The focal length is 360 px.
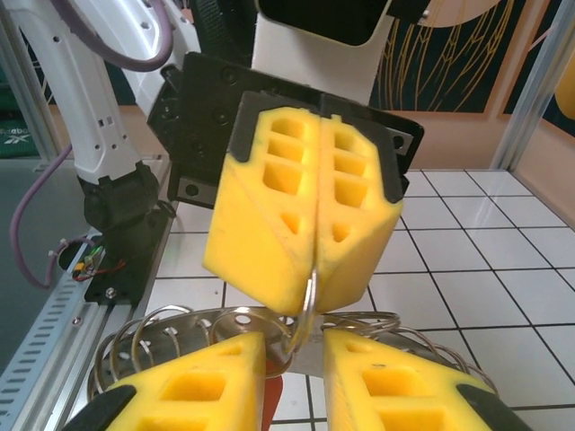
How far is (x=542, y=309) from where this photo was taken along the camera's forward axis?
47.8cm

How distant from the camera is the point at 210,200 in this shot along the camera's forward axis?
0.160 m

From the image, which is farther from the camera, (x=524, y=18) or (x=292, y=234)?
(x=524, y=18)

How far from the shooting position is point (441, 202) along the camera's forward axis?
67.8 cm

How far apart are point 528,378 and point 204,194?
17.15 inches

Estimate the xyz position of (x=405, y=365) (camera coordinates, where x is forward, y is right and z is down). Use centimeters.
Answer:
(7.0, 2.4, 2.9)

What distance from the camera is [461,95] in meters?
0.743

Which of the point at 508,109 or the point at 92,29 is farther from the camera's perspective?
the point at 508,109

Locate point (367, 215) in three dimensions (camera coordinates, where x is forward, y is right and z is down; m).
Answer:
(0.089, 0.020, -0.001)

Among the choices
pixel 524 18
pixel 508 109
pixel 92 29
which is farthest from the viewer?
pixel 508 109

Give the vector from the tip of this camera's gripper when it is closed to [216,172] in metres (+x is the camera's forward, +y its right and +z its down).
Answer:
(0.057, -0.032, -0.054)

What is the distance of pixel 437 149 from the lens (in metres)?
0.811

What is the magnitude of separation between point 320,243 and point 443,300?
0.467m

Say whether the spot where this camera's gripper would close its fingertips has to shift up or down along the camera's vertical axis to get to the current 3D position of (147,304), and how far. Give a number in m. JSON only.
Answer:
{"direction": "down", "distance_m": 0.077}

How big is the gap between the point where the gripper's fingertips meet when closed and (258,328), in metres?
0.011

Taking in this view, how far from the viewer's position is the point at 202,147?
0.144 metres

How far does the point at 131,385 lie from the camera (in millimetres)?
65

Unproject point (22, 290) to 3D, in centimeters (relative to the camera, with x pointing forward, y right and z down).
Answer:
(47.0, -35.5, 9.5)

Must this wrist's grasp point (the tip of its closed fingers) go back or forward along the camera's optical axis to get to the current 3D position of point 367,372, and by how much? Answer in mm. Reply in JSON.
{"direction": "back", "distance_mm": 24}

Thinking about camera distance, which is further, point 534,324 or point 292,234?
point 534,324

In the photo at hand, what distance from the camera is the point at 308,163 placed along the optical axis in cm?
9.7

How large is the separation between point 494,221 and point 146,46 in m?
0.622

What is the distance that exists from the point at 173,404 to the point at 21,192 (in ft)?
2.490

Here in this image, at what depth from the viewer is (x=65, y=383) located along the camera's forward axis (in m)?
0.374

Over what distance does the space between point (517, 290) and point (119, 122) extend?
0.574 m

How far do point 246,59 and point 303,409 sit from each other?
1.087ft

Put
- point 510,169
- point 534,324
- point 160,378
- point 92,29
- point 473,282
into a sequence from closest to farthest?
point 160,378 < point 92,29 < point 534,324 < point 473,282 < point 510,169
